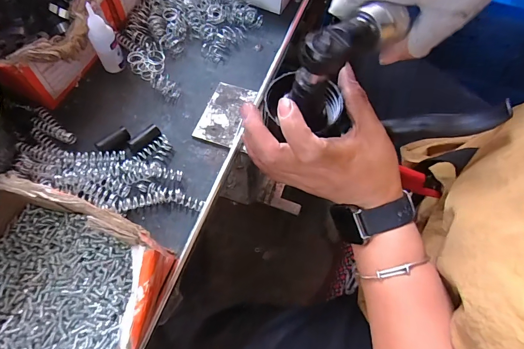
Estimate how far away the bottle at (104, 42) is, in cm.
34.7
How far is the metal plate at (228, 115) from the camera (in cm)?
34.4
